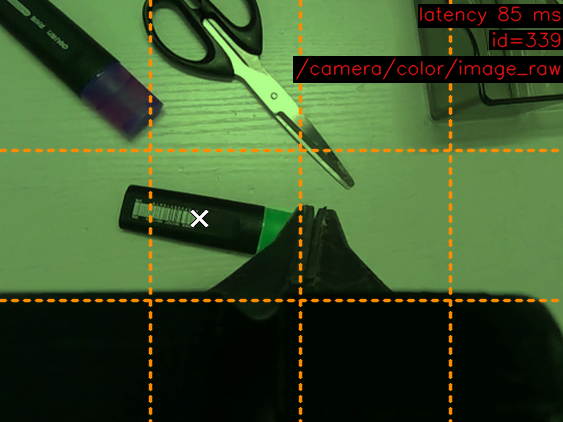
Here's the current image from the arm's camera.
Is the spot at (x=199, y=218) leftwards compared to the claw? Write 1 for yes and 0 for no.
1
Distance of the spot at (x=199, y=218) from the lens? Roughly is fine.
9 inches
